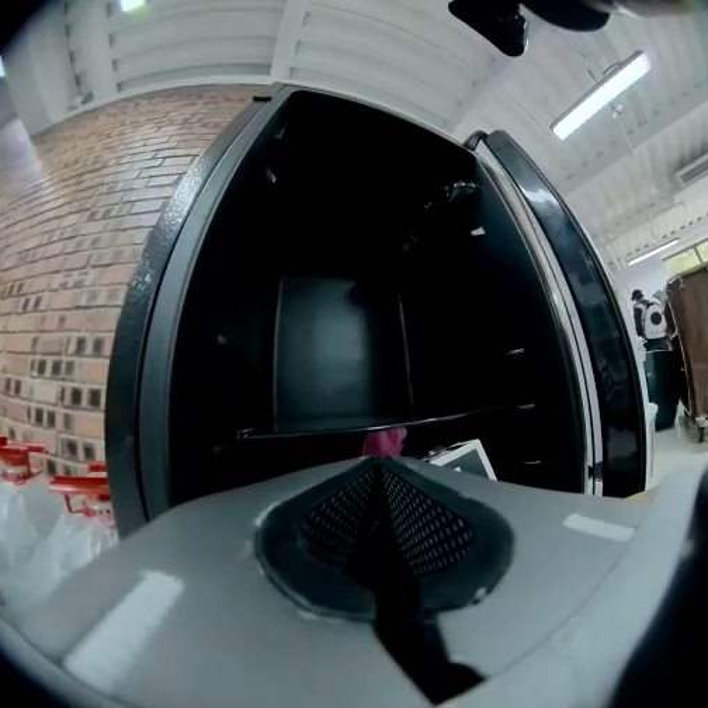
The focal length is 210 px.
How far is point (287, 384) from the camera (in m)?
0.37
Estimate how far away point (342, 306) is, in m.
0.45
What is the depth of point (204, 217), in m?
0.08
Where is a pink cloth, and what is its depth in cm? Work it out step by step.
Position in the image: (387, 443)
Edge pixels: (364, 441), (403, 441)
Size in pixels = 403 − 364 = 39 px
Physical size ≈ 6.4 cm
Distance from the camera = focal length × physical size / size in pixels = 210 × 6.4 / 39 = 34.5 cm
